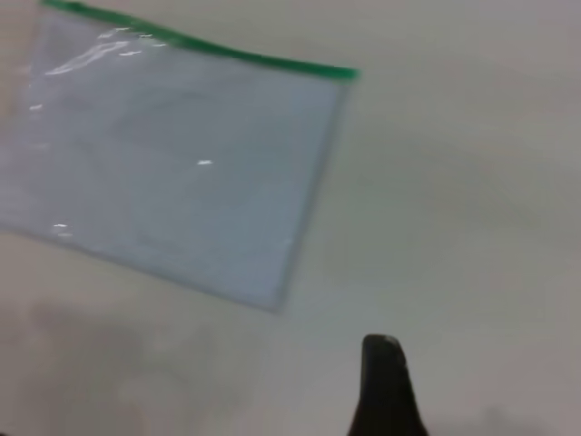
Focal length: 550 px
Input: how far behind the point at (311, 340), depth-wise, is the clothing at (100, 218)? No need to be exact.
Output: clothing not found
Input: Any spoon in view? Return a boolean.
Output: false
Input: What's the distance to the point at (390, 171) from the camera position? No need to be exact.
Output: 48 cm
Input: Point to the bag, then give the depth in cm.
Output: (182, 173), 50 cm
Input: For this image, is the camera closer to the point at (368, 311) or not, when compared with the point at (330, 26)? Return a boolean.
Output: true
